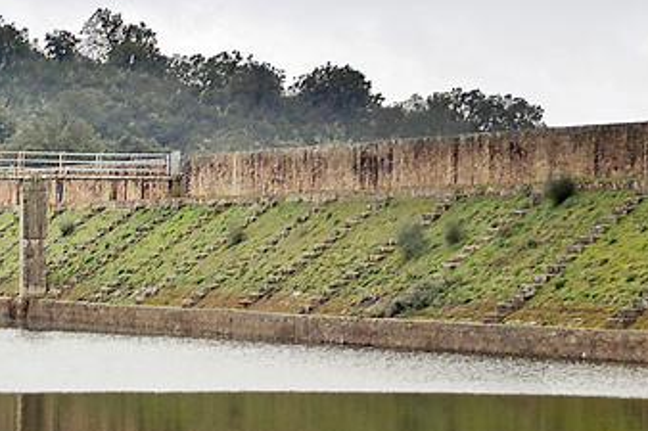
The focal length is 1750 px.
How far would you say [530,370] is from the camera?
116 ft

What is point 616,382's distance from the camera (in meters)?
31.7

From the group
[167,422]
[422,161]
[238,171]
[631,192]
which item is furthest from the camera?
[238,171]

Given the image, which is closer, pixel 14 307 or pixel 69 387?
pixel 69 387

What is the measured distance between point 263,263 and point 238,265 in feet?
4.26

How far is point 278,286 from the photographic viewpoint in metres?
54.3

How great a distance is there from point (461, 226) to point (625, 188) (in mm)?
5401

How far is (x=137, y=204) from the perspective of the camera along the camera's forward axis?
75.3 metres

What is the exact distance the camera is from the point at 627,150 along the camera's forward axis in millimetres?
51251

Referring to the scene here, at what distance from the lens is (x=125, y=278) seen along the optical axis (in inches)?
2515

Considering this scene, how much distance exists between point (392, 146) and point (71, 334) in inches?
575

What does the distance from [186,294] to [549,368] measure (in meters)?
23.6

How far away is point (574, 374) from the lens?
3404 centimetres

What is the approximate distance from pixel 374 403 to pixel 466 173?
30.2 metres

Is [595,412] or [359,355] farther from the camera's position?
[359,355]

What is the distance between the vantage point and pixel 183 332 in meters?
52.8

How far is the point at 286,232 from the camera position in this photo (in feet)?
200

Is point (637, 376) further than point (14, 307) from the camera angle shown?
No

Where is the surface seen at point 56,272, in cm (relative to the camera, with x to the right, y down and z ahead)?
(-1066, 230, 7012)

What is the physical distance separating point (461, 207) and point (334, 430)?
32.6 metres

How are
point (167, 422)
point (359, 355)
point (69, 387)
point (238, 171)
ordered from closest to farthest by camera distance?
point (167, 422) < point (69, 387) < point (359, 355) < point (238, 171)

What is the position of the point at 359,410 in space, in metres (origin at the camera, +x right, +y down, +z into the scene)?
(0.53, 2.92, 26.15)

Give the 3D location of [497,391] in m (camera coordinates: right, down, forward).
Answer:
(2.97, 3.02, 29.89)
